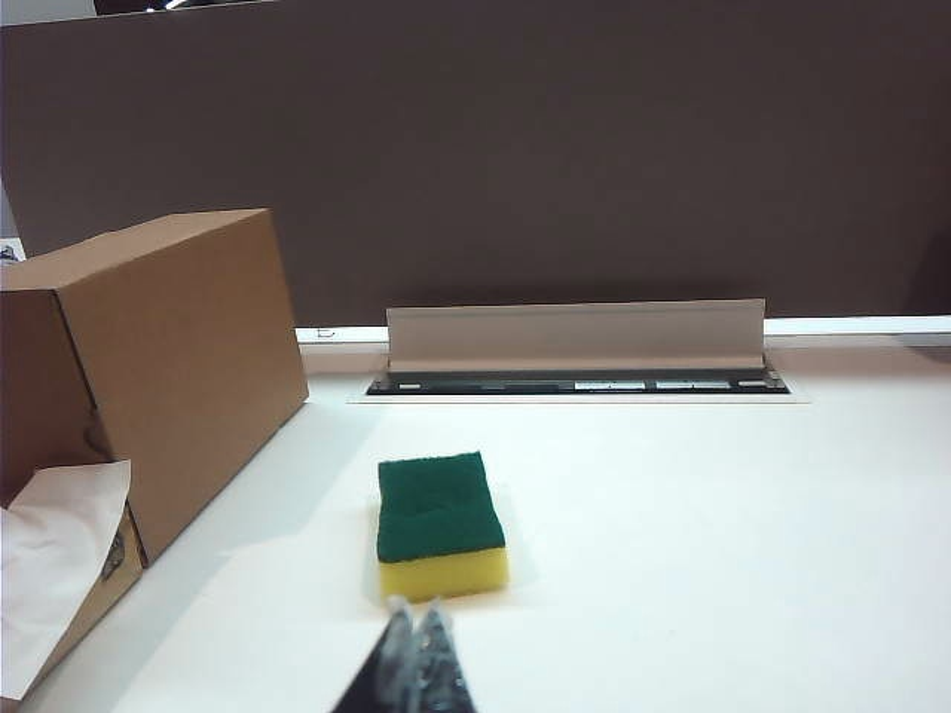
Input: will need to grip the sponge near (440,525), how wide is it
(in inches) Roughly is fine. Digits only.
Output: 3
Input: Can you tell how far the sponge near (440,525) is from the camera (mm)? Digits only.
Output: 382
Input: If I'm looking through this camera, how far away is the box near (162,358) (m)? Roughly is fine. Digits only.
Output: 0.42
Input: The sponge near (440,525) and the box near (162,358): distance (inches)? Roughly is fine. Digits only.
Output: 8
